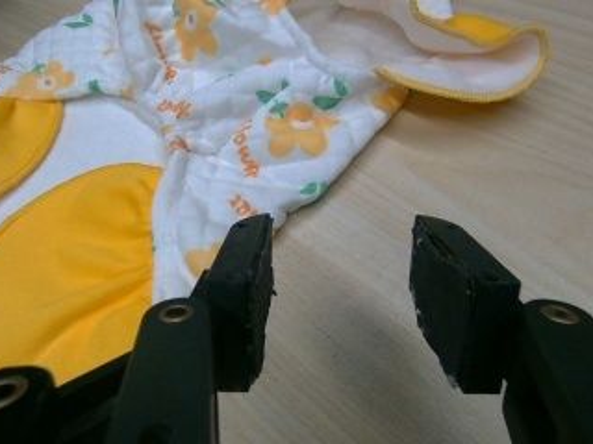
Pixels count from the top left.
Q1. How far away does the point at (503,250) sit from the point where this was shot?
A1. Roughly 5.3 inches

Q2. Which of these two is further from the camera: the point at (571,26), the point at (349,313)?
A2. The point at (571,26)

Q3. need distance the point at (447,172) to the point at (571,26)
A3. Roughly 4.4 inches

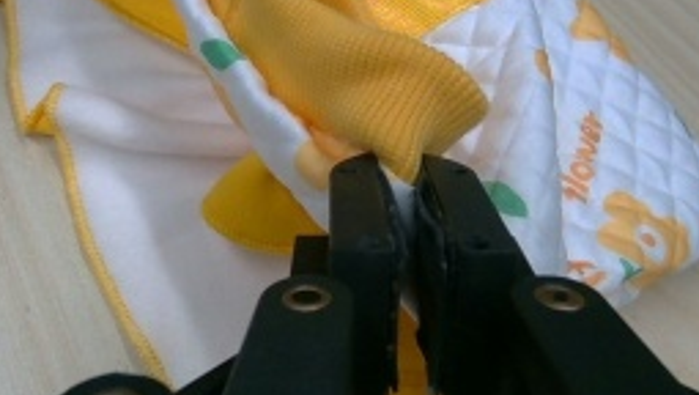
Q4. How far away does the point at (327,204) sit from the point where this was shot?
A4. Roughly 3.7 inches

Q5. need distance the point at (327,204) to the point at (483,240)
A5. Roughly 1.1 inches

